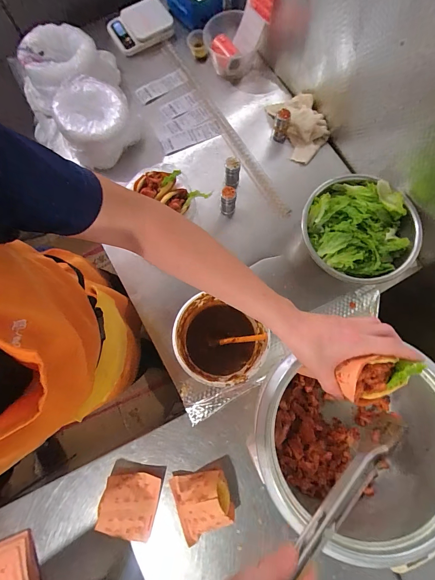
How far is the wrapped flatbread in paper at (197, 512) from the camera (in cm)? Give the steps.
Edges: (174, 474), (194, 544)
Physical span ~ 15.6 cm
Apparent span = sqrt((194 - 174)**2 + (544 - 474)**2) = 73 px
Focal length ~ 300 px
Distance = focal length * physical span / apparent span = 300 * 15.6 / 73 = 64.1 cm
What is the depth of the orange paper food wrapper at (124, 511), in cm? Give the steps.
Edges: (143, 472), (126, 541)
Physical span ~ 15.1 cm
Apparent span = sqrt((143 - 126)**2 + (541 - 472)**2) = 71 px
Distance = focal length * physical span / apparent span = 300 * 15.1 / 71 = 63.8 cm
